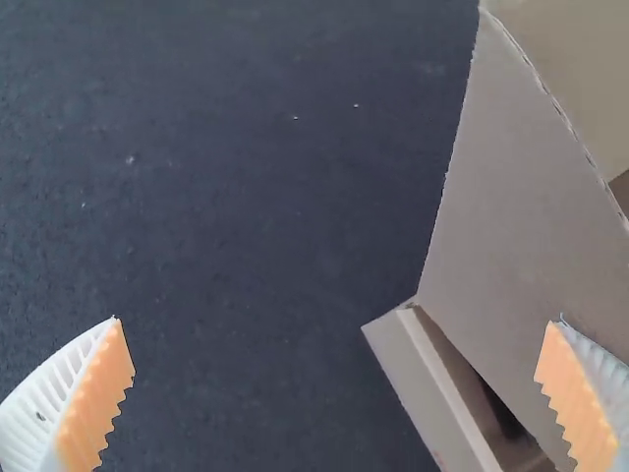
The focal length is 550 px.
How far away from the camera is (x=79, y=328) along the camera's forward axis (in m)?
0.255

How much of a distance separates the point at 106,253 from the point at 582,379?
243 mm

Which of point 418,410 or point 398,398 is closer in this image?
point 418,410

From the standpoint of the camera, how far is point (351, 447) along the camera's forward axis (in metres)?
0.260

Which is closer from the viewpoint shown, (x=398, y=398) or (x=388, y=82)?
(x=398, y=398)

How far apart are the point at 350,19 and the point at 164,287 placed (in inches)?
7.82

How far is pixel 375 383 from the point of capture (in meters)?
0.270

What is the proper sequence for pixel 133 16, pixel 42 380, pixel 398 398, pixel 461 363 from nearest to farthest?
pixel 42 380 < pixel 461 363 < pixel 398 398 < pixel 133 16

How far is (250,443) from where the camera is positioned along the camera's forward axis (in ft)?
0.834

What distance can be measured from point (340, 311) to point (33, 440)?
205 millimetres

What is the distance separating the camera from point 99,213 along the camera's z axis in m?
0.270

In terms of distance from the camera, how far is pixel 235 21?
30.8cm

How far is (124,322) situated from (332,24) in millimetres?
216

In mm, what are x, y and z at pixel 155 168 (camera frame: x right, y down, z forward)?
(-100, -42, 280)

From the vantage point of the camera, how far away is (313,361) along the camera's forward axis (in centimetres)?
26.8

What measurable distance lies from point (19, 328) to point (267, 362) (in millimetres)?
144

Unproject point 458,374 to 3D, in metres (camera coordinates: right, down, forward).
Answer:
(0.043, 0.046, 0.186)

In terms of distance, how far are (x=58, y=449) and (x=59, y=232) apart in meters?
0.215

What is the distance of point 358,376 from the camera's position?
0.270 meters

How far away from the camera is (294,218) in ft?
0.932

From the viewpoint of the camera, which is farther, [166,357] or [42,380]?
[166,357]

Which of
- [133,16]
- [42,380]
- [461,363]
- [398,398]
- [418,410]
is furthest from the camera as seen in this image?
[133,16]

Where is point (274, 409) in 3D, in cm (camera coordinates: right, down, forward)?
(-3.2, 8.2, 26.0)
